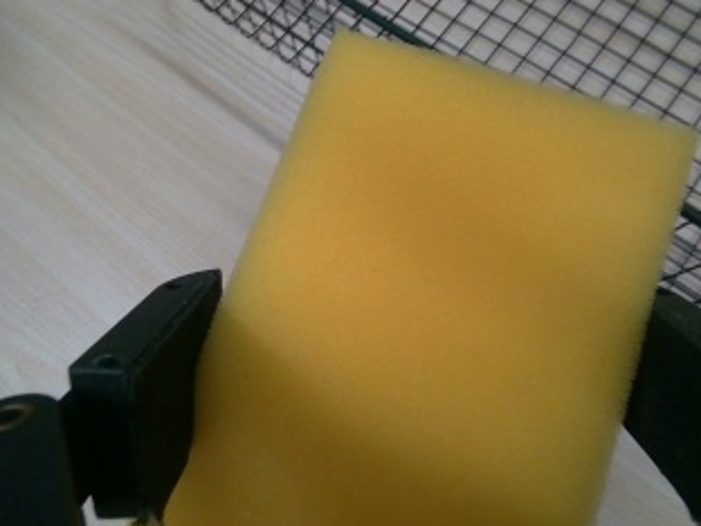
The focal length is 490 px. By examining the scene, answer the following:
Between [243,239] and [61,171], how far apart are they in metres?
0.102

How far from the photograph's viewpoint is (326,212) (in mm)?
76

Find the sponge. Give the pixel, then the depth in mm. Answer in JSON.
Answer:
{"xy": [445, 306], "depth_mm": 72}

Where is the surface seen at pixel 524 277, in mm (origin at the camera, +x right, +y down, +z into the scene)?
(26, 2, 71)

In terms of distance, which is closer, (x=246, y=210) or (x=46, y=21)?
(x=246, y=210)

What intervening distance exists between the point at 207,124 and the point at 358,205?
0.186 metres

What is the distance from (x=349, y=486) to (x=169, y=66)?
9.39 inches

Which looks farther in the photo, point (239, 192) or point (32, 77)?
point (32, 77)

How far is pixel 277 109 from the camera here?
0.771ft

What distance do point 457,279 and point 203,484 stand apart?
50 millimetres

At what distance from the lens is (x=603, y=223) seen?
0.071 meters

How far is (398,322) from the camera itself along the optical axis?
0.236 ft

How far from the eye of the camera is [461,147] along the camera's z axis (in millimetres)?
75

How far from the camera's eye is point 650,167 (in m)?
0.072

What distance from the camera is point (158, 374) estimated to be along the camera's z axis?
0.218ft

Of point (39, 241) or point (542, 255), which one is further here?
point (39, 241)

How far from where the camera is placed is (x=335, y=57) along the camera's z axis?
0.081m

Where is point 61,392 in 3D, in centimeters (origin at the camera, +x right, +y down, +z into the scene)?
(-12.8, 5.7, 21.8)
